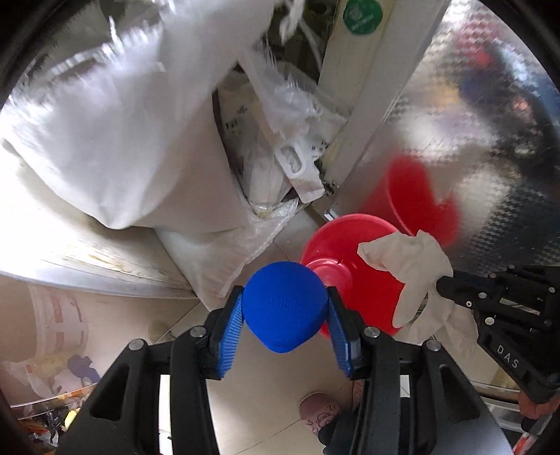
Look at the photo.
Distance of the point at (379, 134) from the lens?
23.9cm
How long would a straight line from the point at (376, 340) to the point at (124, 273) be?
21.5cm
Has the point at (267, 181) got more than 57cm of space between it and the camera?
no
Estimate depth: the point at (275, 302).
9.8cm
